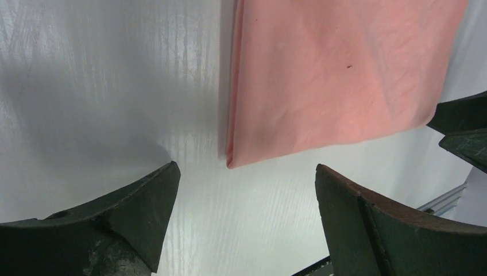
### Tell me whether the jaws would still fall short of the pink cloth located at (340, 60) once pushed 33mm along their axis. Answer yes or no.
yes

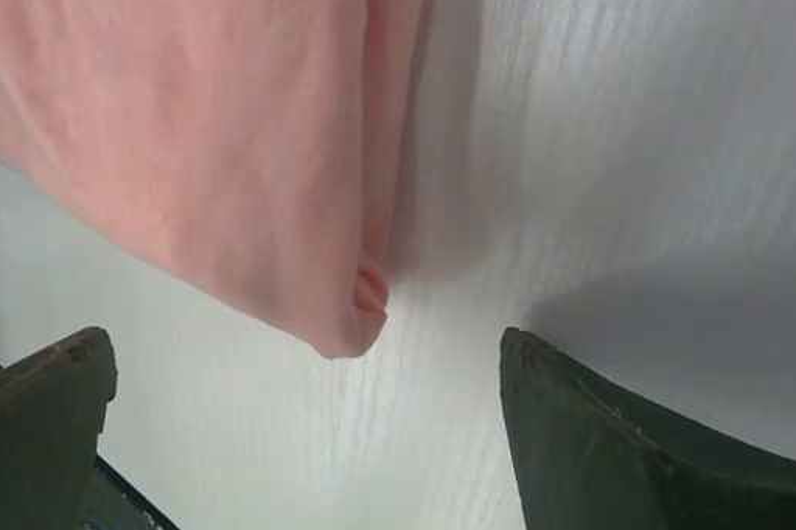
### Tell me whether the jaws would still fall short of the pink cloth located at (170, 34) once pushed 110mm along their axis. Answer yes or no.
no

